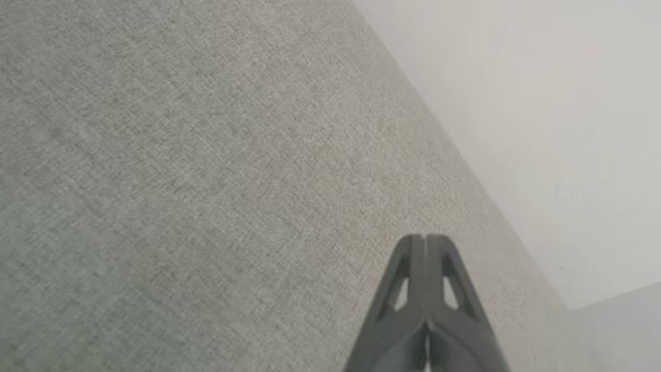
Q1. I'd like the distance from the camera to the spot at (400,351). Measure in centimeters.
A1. It's about 7.5 cm away.

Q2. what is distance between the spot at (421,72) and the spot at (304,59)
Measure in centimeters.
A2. 39.6 cm or so.

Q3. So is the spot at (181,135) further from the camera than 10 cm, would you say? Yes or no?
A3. yes

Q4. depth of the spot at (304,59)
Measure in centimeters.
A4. Roughly 28.5 cm.

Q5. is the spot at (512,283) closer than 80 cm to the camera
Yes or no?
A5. yes

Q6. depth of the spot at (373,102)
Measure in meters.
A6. The spot at (373,102) sits about 0.324 m away.

